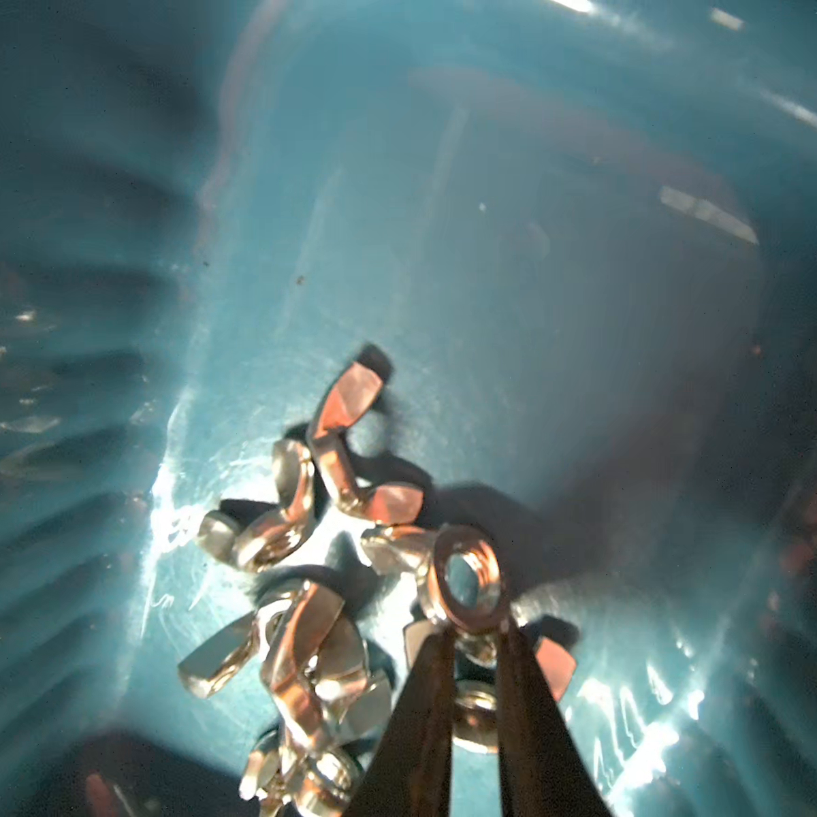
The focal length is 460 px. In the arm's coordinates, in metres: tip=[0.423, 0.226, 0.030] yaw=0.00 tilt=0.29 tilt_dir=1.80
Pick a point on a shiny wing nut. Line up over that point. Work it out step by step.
Shiny wing nut: pixel (220, 656)
Spot straight below the gripper: (473, 647)
Gap right in the picture ≈ -0.055 m
Gap up in the picture ≈ -0.002 m
Picture right, in the arm's axes = (cos(yaw), sin(yaw)) = (cos(0.00), sin(0.00)) = (1.000, 0.000)
Picture up, in the arm's axes = (-sin(yaw), cos(yaw)) = (0.000, 1.000)
Move = gap right × picture right + gap up × picture up = -0.055 × (1.000, 0.000) + (-0.002) × (0.000, 1.000) = (-0.055, -0.002) m
Goal = tip + move = (0.423, 0.226) + (-0.055, -0.002) = (0.368, 0.224) m
Length of the move = √((-0.055)² + (-0.002)²) = 0.055 m
Lined up already (within 0.02 m)? 0.055 ≥ 0.02, so no
